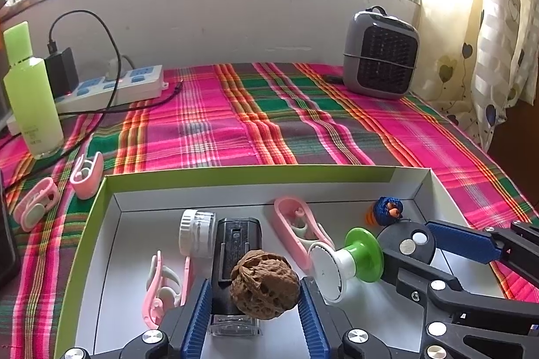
For the brown walnut at 265,287 versus the grey heater at 381,55, the bigger one in real life is the grey heater.
the brown walnut at 265,287 is the destination; in depth from the camera, the blue knitted toy at 387,210 goes closer
Compared with the power strip at 138,85, the brown walnut at 265,287 is, in distance from the camera, closer.
Horizontal centring requires the grey heater at 381,55 to move toward the left.
